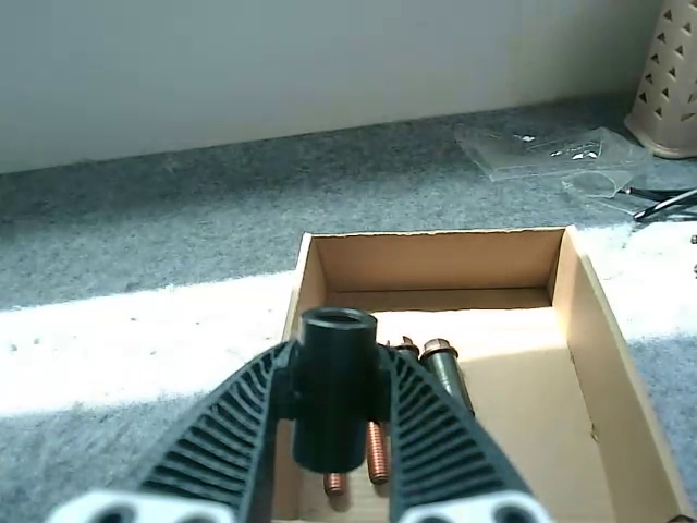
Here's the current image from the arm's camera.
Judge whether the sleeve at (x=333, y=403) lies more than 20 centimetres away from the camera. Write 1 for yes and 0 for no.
0
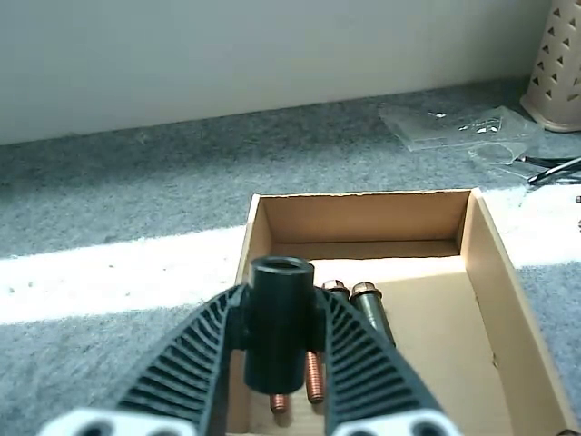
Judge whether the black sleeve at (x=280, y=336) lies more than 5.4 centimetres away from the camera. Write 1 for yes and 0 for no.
1
